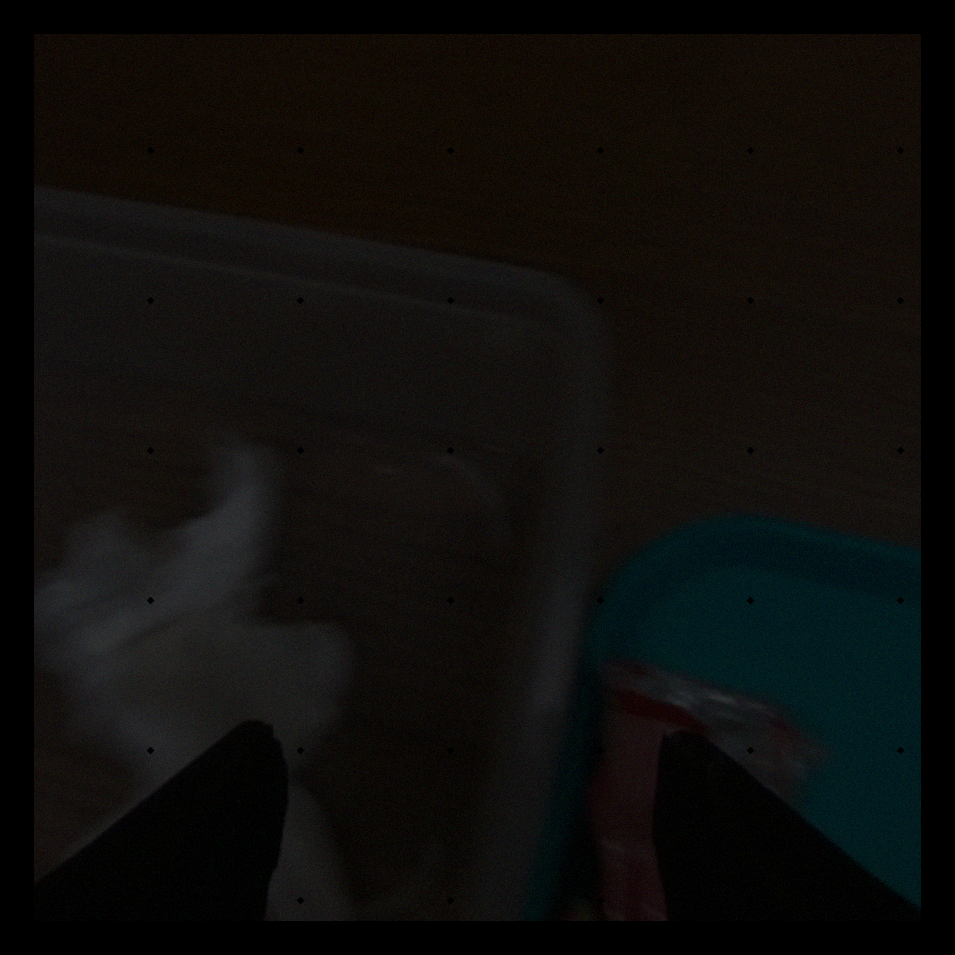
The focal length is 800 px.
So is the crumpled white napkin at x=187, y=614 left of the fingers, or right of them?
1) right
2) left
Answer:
2) left
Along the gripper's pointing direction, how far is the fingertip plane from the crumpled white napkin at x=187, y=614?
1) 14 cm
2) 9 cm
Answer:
1) 14 cm
